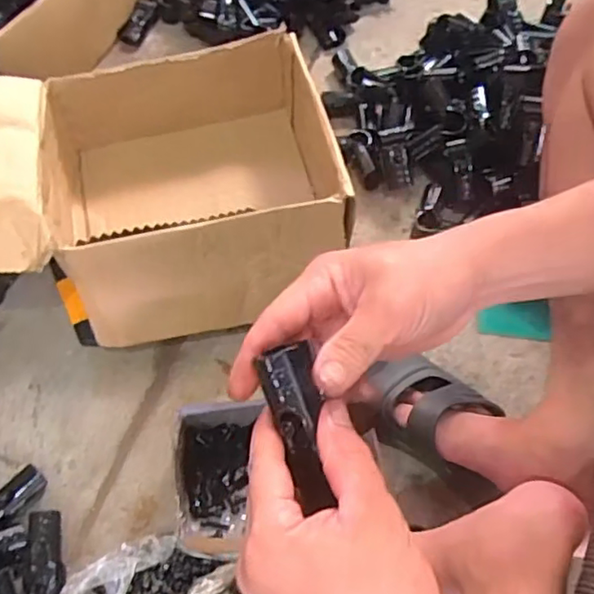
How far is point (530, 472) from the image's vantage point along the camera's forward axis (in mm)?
552

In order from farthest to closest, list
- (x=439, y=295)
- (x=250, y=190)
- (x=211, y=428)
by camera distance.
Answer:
(x=250, y=190), (x=211, y=428), (x=439, y=295)

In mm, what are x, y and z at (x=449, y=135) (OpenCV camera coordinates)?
(196, -207, 808)

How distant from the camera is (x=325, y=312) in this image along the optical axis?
35.8 cm

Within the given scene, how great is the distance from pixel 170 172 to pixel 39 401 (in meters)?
0.401

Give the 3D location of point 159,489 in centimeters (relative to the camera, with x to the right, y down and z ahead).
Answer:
(-15.2, 21.2, 65.3)

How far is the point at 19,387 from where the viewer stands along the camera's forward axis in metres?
0.718

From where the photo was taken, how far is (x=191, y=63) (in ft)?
2.656

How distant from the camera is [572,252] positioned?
1.187 feet

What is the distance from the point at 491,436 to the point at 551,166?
0.824 ft

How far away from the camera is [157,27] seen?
1.036 m

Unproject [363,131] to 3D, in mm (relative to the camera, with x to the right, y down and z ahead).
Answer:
(93, -230, 873)

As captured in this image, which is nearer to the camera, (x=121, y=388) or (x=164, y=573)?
(x=164, y=573)

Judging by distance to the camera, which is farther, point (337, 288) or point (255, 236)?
point (255, 236)

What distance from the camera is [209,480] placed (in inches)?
25.59

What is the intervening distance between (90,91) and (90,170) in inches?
5.10

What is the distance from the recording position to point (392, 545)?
0.922 feet

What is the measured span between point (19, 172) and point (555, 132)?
1.871 ft

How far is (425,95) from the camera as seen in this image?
858 mm

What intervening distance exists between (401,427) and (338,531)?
35.5cm

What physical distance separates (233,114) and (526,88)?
0.391 m

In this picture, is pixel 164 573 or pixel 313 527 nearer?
pixel 313 527

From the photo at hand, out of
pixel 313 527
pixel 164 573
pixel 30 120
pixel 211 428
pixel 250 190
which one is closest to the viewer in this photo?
pixel 313 527
